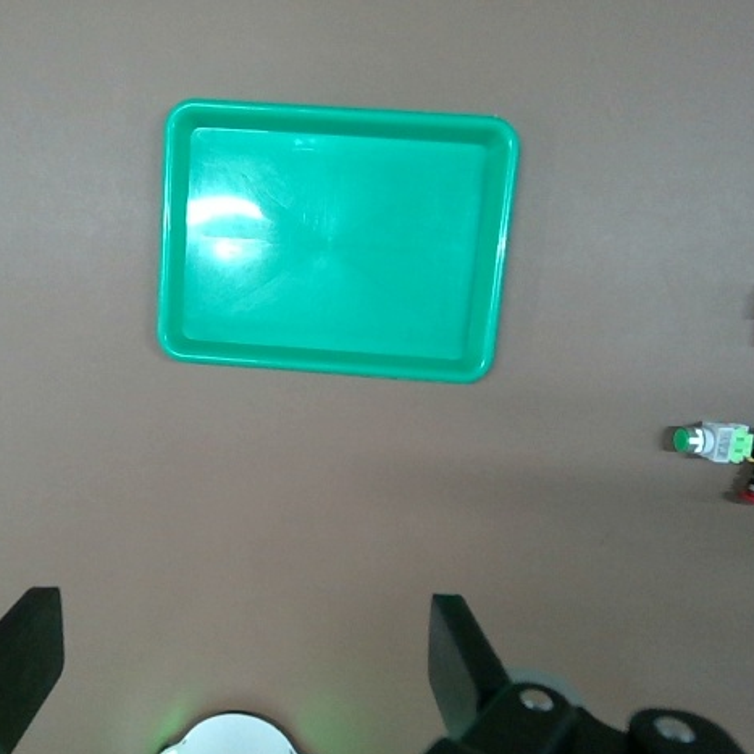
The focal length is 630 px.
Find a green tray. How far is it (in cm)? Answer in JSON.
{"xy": [336, 234], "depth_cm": 63.1}
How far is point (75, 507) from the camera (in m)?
0.695
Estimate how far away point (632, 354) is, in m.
0.638
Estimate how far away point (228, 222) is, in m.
0.633
